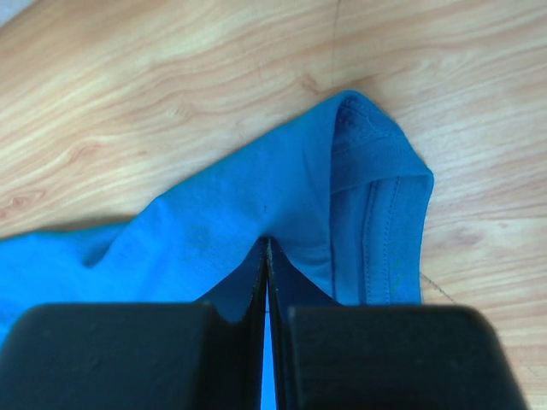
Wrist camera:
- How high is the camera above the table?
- 5.1 inches
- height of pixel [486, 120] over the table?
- 0.0 inches
